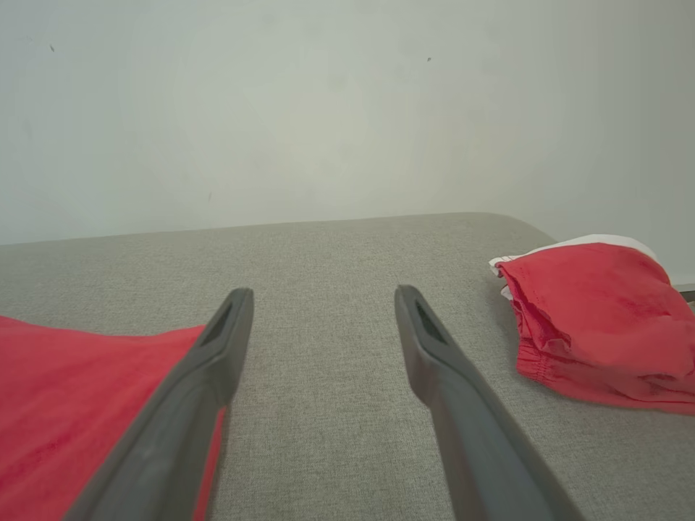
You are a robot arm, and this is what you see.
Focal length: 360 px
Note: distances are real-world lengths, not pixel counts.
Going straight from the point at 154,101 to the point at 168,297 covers 0.39 meters.
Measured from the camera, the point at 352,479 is 0.19 meters away.
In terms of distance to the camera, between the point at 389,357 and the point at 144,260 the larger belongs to the point at 144,260.
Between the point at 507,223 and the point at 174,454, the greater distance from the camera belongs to the point at 507,223.
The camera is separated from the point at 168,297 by 0.32 meters.
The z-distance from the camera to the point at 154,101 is 0.56 meters.
